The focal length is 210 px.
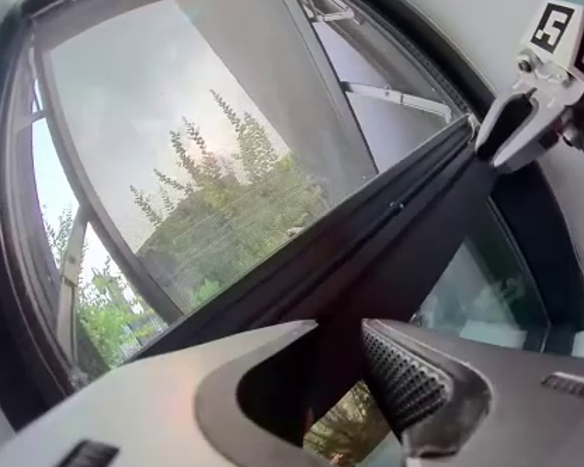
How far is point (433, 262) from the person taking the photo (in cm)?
19.5

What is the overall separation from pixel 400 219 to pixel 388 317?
0.09m

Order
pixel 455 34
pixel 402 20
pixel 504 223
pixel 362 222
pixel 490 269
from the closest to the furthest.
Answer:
pixel 362 222 → pixel 455 34 → pixel 402 20 → pixel 504 223 → pixel 490 269

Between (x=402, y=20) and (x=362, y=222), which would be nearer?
(x=362, y=222)

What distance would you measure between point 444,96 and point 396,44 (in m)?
0.15

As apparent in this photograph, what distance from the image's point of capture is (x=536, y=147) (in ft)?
0.35

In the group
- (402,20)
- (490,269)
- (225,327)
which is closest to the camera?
(225,327)

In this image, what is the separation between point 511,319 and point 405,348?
81.8 centimetres

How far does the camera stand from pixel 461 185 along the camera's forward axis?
22.8 cm

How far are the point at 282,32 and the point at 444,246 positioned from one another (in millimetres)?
682

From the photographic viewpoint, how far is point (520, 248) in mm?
348

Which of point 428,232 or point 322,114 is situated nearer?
point 428,232

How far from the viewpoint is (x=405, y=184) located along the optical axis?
19.9 centimetres

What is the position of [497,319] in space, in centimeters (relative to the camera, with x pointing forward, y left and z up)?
(51.2, -70.4, -33.4)

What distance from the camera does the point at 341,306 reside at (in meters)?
0.17

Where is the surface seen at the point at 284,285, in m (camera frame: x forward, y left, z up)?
(0.159, 0.006, -0.038)

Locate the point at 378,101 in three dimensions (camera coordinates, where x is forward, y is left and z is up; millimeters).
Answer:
(469, -215, 354)

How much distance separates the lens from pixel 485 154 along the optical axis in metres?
0.17

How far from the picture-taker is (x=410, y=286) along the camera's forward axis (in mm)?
185

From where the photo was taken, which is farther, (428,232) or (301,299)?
(428,232)

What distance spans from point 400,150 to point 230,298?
0.60 metres

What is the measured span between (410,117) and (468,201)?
32.8cm

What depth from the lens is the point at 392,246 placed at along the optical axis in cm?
18.5
